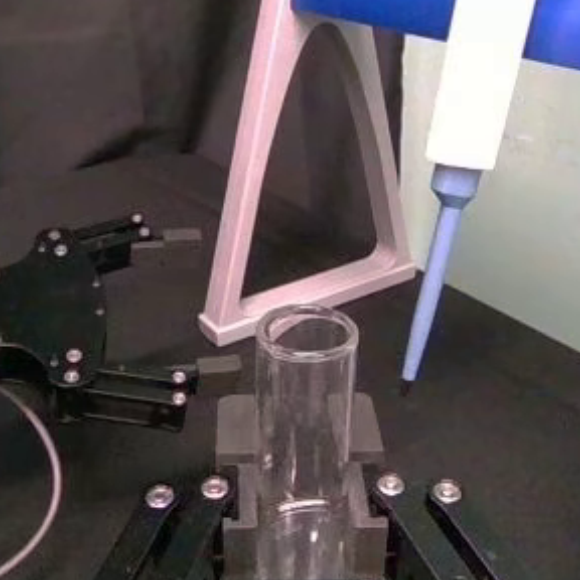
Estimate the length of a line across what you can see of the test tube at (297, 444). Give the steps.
Real span: about 1.6 cm
Endpoints: (260, 444), (347, 444)
Span in pixels = 347 - 260 = 87 px
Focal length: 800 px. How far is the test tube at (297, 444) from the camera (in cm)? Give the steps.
Depth = focal length * real span / span in pixels = 800 * 1.6 / 87 = 14.7 cm
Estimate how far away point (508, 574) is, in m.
0.122
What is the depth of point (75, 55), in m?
0.762
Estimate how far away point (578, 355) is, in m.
0.482
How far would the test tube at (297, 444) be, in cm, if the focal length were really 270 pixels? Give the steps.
Depth = focal length * real span / span in pixels = 270 * 1.6 / 87 = 5.0 cm
